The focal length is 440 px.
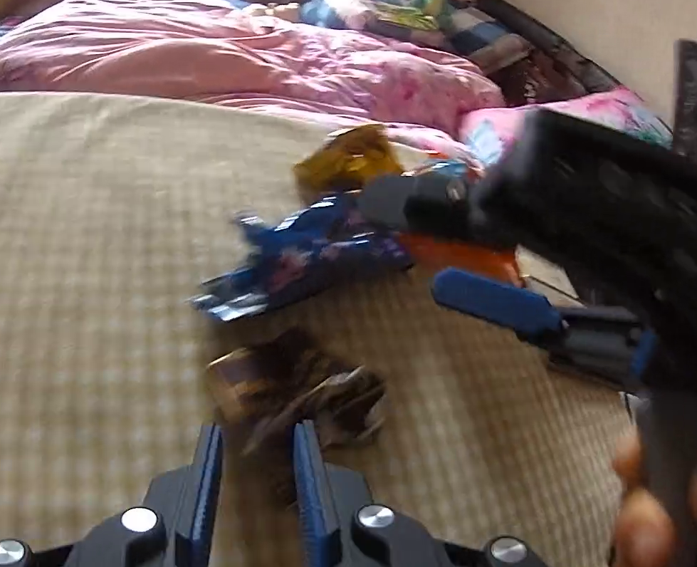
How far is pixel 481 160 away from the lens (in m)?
1.02

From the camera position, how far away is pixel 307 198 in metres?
0.27

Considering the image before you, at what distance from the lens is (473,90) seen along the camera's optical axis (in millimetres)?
1226

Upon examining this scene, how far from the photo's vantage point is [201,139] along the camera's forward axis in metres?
0.27

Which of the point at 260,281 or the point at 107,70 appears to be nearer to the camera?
the point at 260,281

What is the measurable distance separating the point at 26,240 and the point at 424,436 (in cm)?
20.8

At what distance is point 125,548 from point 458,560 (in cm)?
6.3

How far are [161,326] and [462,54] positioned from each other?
1.85 meters

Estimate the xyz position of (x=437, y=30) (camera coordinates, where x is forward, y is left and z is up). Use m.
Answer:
(1.492, -0.391, 0.983)

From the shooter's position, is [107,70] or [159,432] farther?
[107,70]

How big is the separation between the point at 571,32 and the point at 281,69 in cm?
142.1

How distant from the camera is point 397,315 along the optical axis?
232 millimetres

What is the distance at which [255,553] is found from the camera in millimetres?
128

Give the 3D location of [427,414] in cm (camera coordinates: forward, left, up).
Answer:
(19.9, -3.9, -6.0)

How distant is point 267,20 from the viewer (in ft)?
3.83

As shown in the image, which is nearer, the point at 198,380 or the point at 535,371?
the point at 198,380

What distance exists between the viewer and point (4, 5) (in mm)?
951
